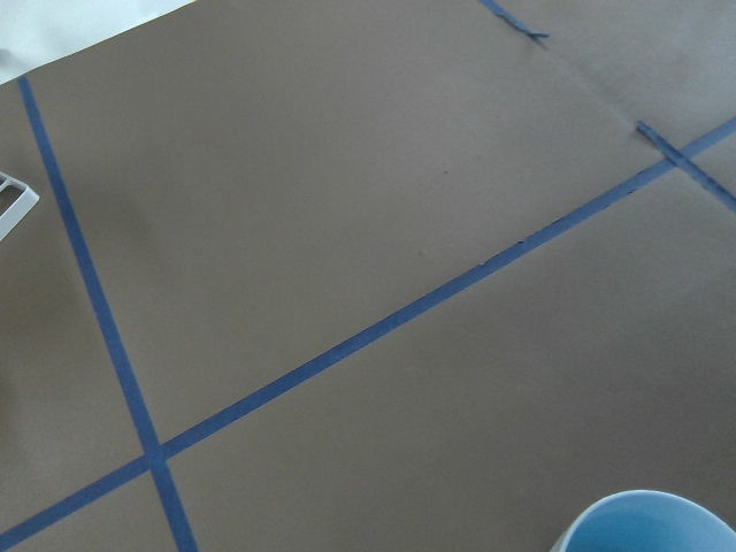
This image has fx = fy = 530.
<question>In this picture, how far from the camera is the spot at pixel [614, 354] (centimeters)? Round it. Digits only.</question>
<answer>32</answer>
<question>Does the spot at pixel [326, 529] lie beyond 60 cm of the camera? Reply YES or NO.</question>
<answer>NO</answer>
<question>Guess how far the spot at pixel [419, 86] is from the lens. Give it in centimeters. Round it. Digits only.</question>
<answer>44</answer>
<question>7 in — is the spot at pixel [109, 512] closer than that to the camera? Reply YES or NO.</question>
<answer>NO</answer>
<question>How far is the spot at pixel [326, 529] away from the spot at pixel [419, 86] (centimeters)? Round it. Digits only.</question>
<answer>33</answer>
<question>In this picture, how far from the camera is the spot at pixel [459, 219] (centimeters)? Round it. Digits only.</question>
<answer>37</answer>
